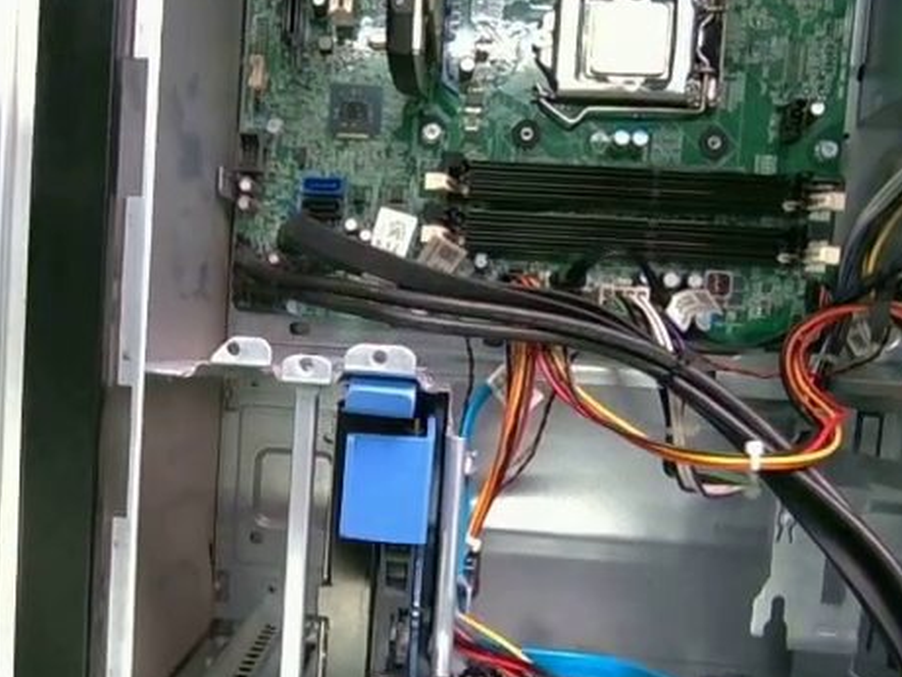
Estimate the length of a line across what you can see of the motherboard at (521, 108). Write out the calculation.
True span ~ 24.6 cm
Edge pixels: (243, 87), (843, 134)
Apparent span = sqrt((843 - 243)**2 + (134 - 87)**2) = 602 px
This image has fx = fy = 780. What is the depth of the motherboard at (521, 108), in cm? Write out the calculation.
Depth = focal length * true span / apparent span = 780 * 24.6 / 602 = 31.9 cm
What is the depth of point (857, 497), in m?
0.279
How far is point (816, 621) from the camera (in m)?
0.278
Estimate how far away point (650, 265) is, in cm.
31.4
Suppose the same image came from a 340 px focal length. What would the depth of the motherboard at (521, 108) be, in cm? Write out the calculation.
Depth = focal length * true span / apparent span = 340 * 24.6 / 602 = 13.9 cm
